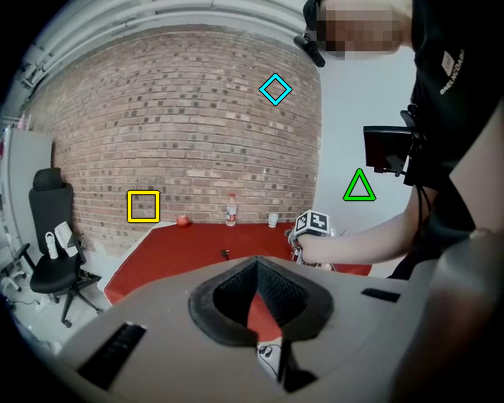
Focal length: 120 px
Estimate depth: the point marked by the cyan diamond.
72.5 centimetres or so.
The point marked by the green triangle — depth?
The depth is 64.0 centimetres.
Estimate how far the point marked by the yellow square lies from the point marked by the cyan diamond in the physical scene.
About 129.7 centimetres, straight-line.
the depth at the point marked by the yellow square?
64.2 centimetres, roughly.
